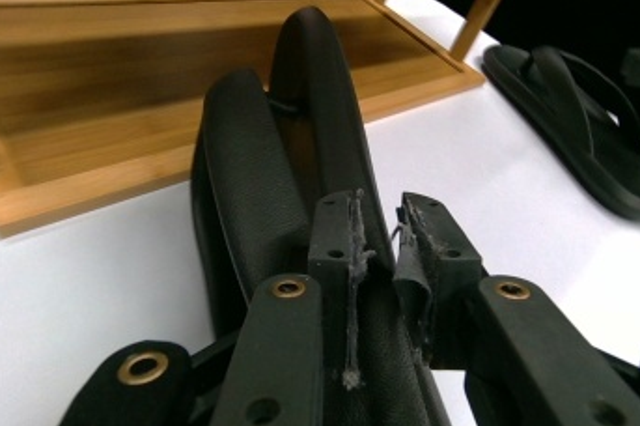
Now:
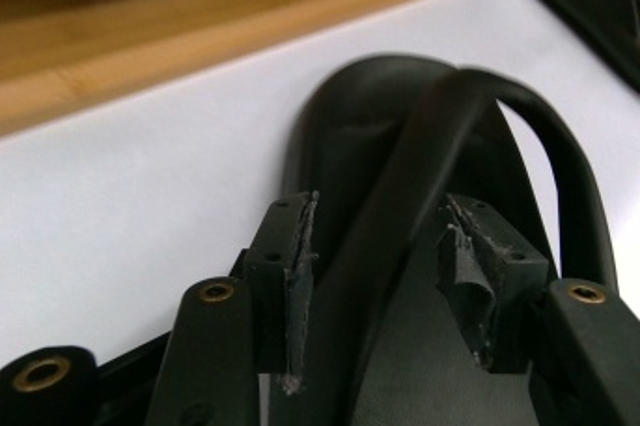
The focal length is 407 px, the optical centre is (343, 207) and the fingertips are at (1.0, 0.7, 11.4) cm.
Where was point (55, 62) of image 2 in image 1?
[141, 151]
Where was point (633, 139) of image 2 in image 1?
[584, 236]
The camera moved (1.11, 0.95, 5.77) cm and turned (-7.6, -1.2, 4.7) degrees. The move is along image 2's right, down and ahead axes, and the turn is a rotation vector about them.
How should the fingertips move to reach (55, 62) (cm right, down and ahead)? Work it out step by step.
Match in image 1: (141, 151)
Lens distortion: small
With the camera's turn undone = (141, 151) rotated by (7.6, 1.2, -4.7) degrees = (141, 112)
Parallax in x = 141 - 55 = 86 px
Pixels from centre = 141 - 343 = -202 px
Depth = (focal length · move right - pixels from centre · move ahead) / parallax = (407 · 1.11 - (-202) · 5.77) / 86 = (451.77 - (-1165.54)) / 86 = 1617.31 / 86 = 18.8 cm
Right of the camera ≈ -13.5 cm
Down from the camera ≈ -6.8 cm
Offset = (right, down, depth) - fingertips = (-13.5, -6.8, 18.8) - (1.0, 0.7, 11.4) = (-14.5, -7.5, 7.4) cm
Between the fingers? no
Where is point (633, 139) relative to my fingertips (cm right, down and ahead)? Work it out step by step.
Match in image 1: (584, 236)
Lens distortion: small
With the camera's turn undone = (584, 236) rotated by (7.6, 1.2, -4.7) degrees = (596, 161)
Parallax in x = 596 - 633 = -37 px
Pixels from centre = 596 - 343 = 253 px
Depth = (focal length · move right - pixels from centre · move ahead) / parallax = (407 · 1.11 - 253 · 5.77) / (-37) = (451.77 - 1459.81) / (-37) = -1008.04 / (-37) = 27.2 cm
Right of the camera ≈ 19.6 cm
Down from the camera ≈ -4.6 cm
Offset = (right, down, depth) - fingertips = (19.6, -4.6, 27.2) - (1.0, 0.7, 11.4) = (18.6, -5.3, 15.8) cm
Between the fingers? no
